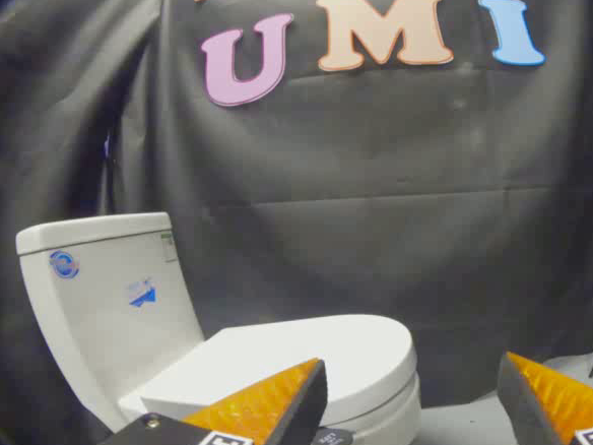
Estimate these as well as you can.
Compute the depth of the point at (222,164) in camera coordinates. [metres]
About 0.934 metres from the camera.
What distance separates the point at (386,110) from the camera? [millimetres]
Close to 791 millimetres.
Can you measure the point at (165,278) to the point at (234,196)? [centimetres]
About 34.7 centimetres apart.
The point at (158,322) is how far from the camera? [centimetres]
It's roughly 60.1 centimetres from the lens.
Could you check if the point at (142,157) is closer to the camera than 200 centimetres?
Yes.
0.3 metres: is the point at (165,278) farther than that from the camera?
Yes.
